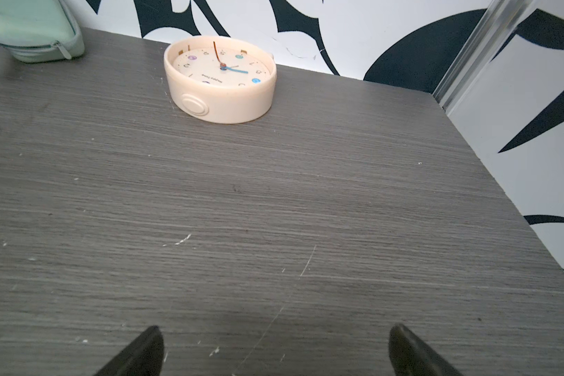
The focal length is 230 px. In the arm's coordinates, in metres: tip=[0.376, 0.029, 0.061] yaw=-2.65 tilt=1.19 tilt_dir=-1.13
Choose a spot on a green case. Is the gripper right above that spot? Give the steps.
Green case: pixel (27, 23)
Spot straight below the gripper: (267, 357)
Error right in the image ≈ -0.265 m
Error up in the image ≈ 0.269 m
Image right, in the arm's axes = (cos(yaw), sin(yaw)) = (cos(-2.65), sin(-2.65)) = (-0.882, -0.472)
Image up, in the arm's axes = (-sin(yaw), cos(yaw)) = (0.472, -0.882)
Move = error right × image right + error up × image up = -0.265 × (-0.882, -0.472) + 0.269 × (0.472, -0.882) = (0.361, -0.112) m
Goal = tip + move = (0.376, 0.029) + (0.361, -0.112) = (0.737, -0.083) m
Length of the move = √(0.361² + (-0.112)²) = 0.378 m
Lined up (within 0.02 m)? 0.378 ≥ 0.02, so no
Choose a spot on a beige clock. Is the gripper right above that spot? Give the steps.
Beige clock: pixel (221, 73)
Spot straight below the gripper: (267, 357)
Error right in the image ≈ -0.060 m
Error up in the image ≈ 0.237 m
Image right, in the arm's axes = (cos(yaw), sin(yaw)) = (cos(-2.65), sin(-2.65)) = (-0.882, -0.472)
Image up, in the arm's axes = (-sin(yaw), cos(yaw)) = (0.472, -0.882)
Move = error right × image right + error up × image up = -0.060 × (-0.882, -0.472) + 0.237 × (0.472, -0.882) = (0.165, -0.181) m
Goal = tip + move = (0.376, 0.029) + (0.165, -0.181) = (0.541, -0.152) m
Length of the move = √(0.165² + (-0.181)²) = 0.245 m
Lined up (within 0.02 m)? 0.245 ≥ 0.02, so no
